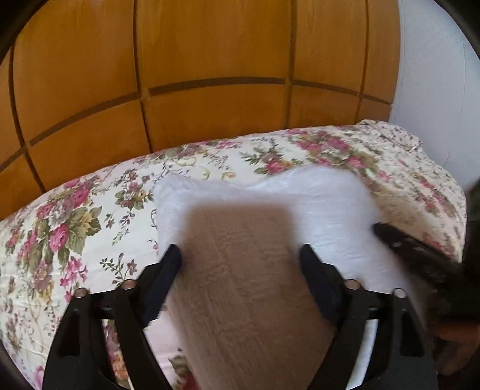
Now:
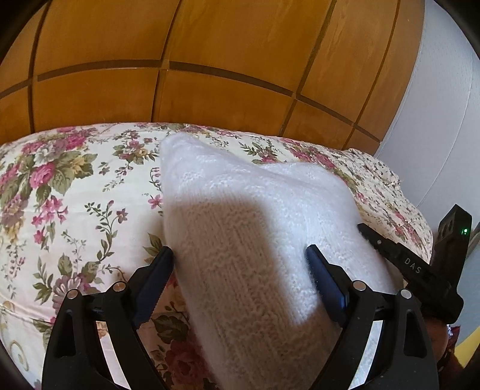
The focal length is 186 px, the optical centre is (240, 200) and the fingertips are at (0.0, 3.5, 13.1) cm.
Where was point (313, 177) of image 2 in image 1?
[314, 183]
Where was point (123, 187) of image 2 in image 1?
[129, 238]
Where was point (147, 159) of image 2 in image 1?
[146, 201]
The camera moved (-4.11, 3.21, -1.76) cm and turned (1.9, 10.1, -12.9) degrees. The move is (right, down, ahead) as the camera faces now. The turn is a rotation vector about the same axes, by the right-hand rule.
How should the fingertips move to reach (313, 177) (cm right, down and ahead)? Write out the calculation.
In image 1: (314, 183)
Lens distortion: small
Without the rotation = (314, 183) rotated by (-1.9, -10.1, 12.9) degrees = (279, 202)
Disparity in x = 279 - 313 = -34 px
Pixels from centre = 279 - 240 = 39 px
Depth = (focal length * move right - pixels from centre * move ahead) / disparity = (186 * (-4.11) - 39 * (-1.76)) / (-34) = (-764.46 - (-68.64)) / (-34) = -695.82 / (-34) = 20.5 cm
Right of the camera ~ 8.6 cm
Down from the camera ~ -2.8 cm
Offset = (right, down, depth) - fingertips = (8.6, -2.8, 20.5) - (0.0, 3.5, 13.1) = (8.6, -6.3, 7.4) cm
If I closed now, would that point be between the fingertips? no
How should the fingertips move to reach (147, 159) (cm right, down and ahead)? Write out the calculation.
In image 1: (146, 201)
Lens distortion: significant, but it mostly cancels in the depth
Without the rotation = (146, 201) rotated by (-1.9, -10.1, 12.9) degrees = (103, 180)
Disparity in x = 103 - 147 = -44 px
Pixels from centre = 103 - 240 = -137 px
Depth = (focal length * move right - pixels from centre * move ahead) / disparity = (186 * (-4.11) - (-137) * (-1.76)) / (-44) = (-764.46 - 241.12) / (-44) = -1005.58 / (-44) = 22.9 cm
Right of the camera ~ -12.8 cm
Down from the camera ~ -5.8 cm
Offset = (right, down, depth) - fingertips = (-12.8, -5.8, 22.9) - (0.0, 3.5, 13.1) = (-12.8, -9.3, 9.8) cm
If I closed now, would that point be between the fingertips? no
